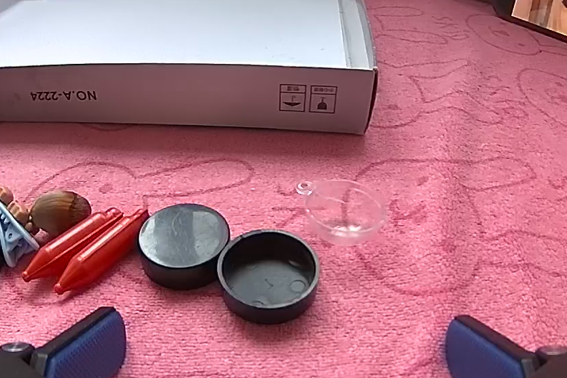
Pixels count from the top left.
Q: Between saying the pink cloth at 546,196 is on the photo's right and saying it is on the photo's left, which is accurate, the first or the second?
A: The first.
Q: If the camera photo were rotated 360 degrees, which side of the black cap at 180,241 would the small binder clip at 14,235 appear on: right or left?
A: Left.
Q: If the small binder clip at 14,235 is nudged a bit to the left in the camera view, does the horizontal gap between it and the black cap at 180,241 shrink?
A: No.
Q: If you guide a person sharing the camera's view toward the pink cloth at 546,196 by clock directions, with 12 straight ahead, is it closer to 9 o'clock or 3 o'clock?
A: 3 o'clock.
